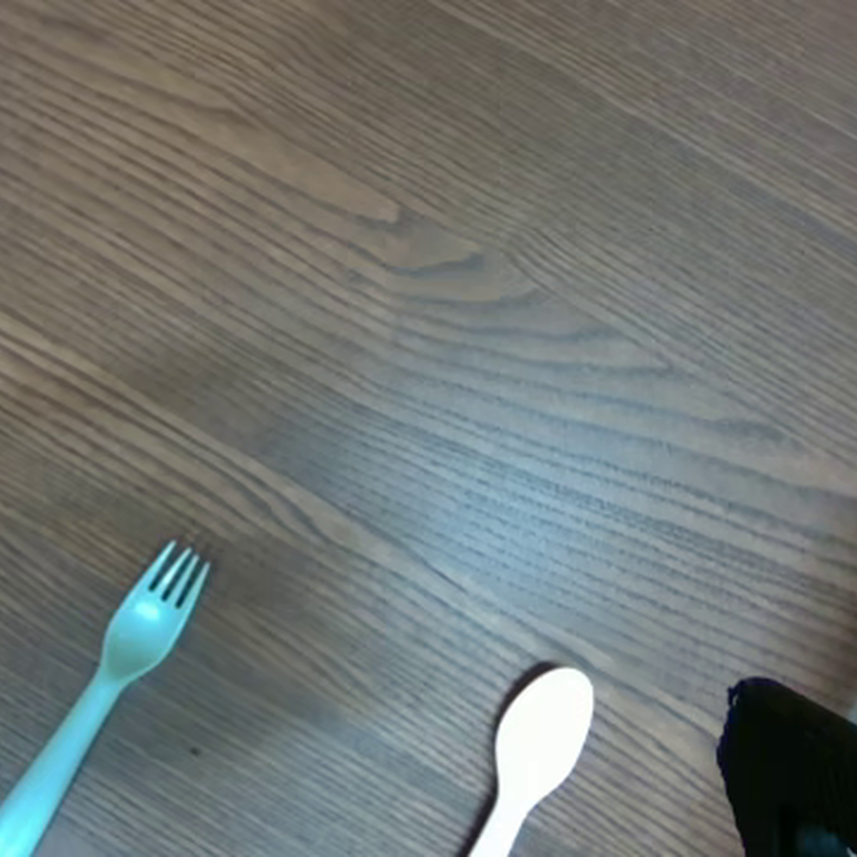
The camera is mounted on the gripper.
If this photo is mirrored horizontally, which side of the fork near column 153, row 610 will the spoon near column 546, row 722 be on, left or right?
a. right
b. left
b
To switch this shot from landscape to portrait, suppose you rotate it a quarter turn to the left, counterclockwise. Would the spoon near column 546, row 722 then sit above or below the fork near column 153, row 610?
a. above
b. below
a
